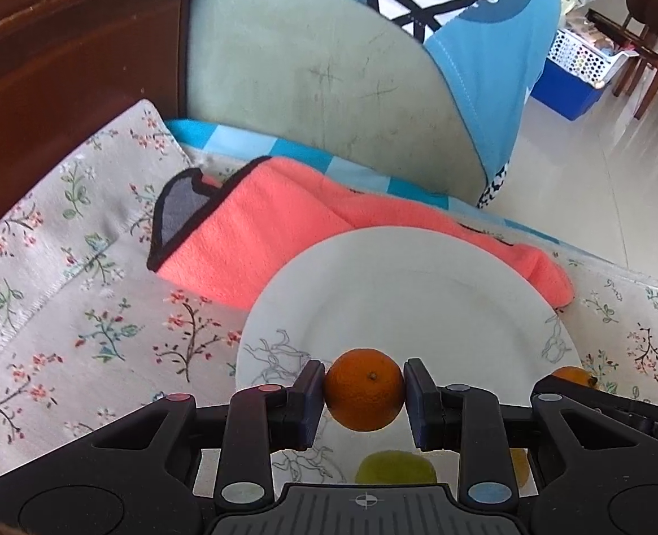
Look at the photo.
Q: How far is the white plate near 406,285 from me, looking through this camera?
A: 25.5 cm
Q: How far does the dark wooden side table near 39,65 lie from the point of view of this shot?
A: 19.9 cm
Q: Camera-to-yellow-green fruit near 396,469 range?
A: 16.6 cm
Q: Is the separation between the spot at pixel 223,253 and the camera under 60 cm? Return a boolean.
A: True
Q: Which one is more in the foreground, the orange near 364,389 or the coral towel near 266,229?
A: The orange
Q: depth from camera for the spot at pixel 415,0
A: 26.3 cm
